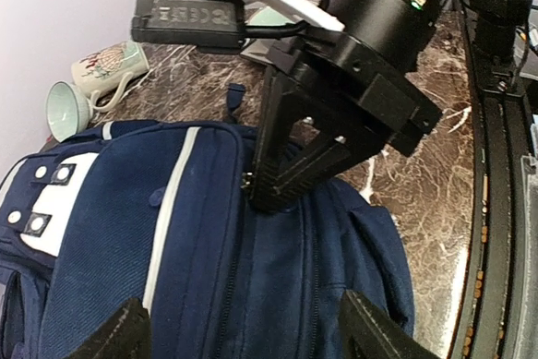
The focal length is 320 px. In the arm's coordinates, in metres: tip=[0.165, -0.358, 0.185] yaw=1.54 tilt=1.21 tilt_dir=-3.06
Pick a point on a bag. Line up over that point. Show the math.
Bag: at (134, 209)
Going straight down, the gripper lands at: (285, 341)
Offset right in the image ≈ -0.103 m
Offset up in the image ≈ 0.094 m
Image right, in the arm's axes = (cos(yaw), sin(yaw)) = (cos(1.54), sin(1.54)) = (0.031, 1.000)
Image up, in the arm's axes = (-sin(yaw), cos(yaw)) = (-1.000, 0.031)
Move = offset right × image right + offset up × image up = -0.103 × (0.031, 1.000) + 0.094 × (-1.000, 0.031) = (-0.097, -0.100) m
Target = tip + move = (0.165, -0.358) + (-0.097, -0.100) = (0.068, -0.458) m
Distance to move = √((-0.097)² + (-0.100)²) = 0.139 m
Lined up before moving (within 0.02 m)? 0.139 ≥ 0.02, so no
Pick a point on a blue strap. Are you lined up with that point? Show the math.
Blue strap: at (234, 94)
Going straight down, the gripper lands at: (285, 341)
Offset right in the image ≈ -0.061 m
Offset up in the image ≈ 0.349 m
Image right, in the arm's axes = (cos(yaw), sin(yaw)) = (cos(1.54), sin(1.54)) = (0.031, 1.000)
Image up, in the arm's axes = (-sin(yaw), cos(yaw)) = (-1.000, 0.031)
Move = offset right × image right + offset up × image up = -0.061 × (0.031, 1.000) + 0.349 × (-1.000, 0.031) = (-0.351, -0.050) m
Target = tip + move = (0.165, -0.358) + (-0.351, -0.050) = (-0.186, -0.408) m
Distance to move = √((-0.351)² + (-0.050)²) = 0.355 m
Lined up (within 0.02 m)? 0.355 ≥ 0.02, so no
